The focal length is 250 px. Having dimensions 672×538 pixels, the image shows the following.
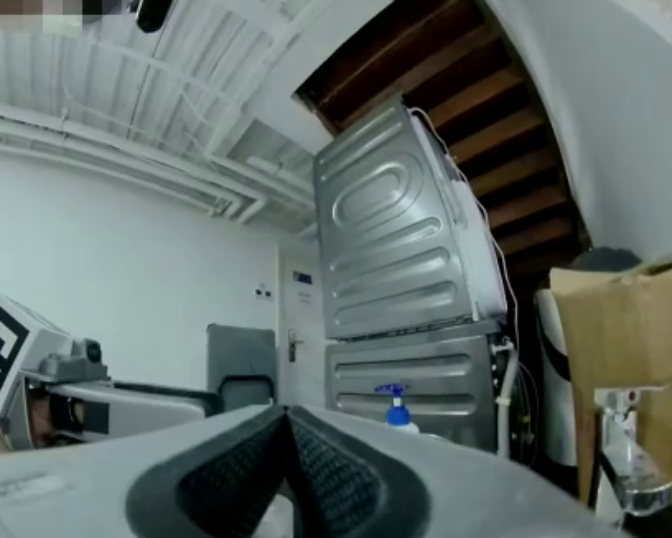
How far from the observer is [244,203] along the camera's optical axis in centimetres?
228.5

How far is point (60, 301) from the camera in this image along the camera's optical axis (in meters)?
1.076

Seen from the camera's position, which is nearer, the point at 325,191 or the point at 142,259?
the point at 325,191

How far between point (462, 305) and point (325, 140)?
167.2 centimetres

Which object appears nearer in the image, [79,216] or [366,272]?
[366,272]

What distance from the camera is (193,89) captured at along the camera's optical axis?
1.393 m

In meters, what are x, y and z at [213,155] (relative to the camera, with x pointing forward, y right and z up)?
(1.673, -0.916, 0.894)

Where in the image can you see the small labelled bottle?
[267,537]

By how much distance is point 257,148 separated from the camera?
2.054 meters

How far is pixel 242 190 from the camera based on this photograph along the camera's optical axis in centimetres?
207.6

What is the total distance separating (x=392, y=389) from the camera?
1.046 ft

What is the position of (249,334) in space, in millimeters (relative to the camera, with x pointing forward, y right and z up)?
(2000, -732, -571)

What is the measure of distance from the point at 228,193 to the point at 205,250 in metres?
0.586

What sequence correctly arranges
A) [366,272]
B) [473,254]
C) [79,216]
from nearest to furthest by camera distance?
[473,254] < [366,272] < [79,216]

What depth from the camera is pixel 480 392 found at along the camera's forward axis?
508 millimetres

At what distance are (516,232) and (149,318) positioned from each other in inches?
119.29

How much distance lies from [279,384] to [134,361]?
133.6cm

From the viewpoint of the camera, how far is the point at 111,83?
1104 mm
